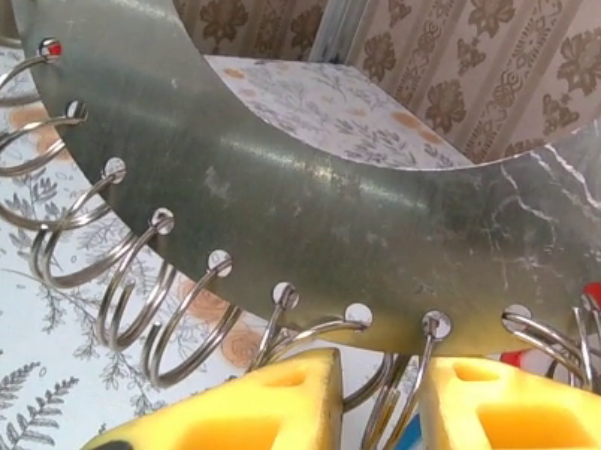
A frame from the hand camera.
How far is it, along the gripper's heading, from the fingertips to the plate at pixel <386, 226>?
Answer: 0.8 cm.
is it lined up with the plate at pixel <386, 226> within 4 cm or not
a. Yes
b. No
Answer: a
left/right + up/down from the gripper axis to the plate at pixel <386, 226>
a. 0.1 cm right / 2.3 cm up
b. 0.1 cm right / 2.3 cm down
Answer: a
